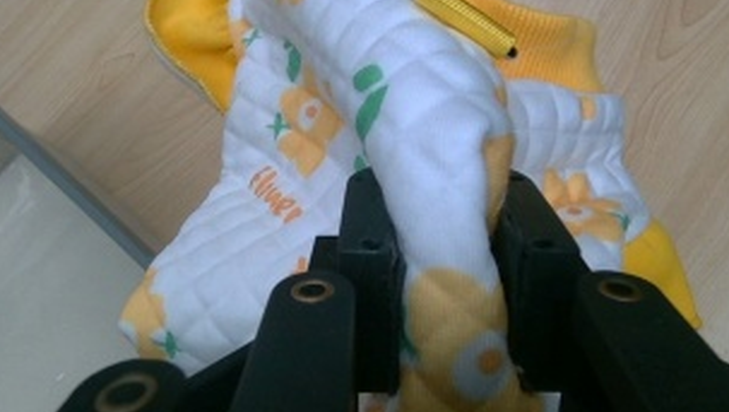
Q1. Distance of the spot at (99,278) from camera < 10 cm? Yes or no?
A1. No.

Q2. What's the as-the-crow-flies distance from the spot at (270,119) to the garment at (412,116), in centimetres? Just the number.
A2. 8.1

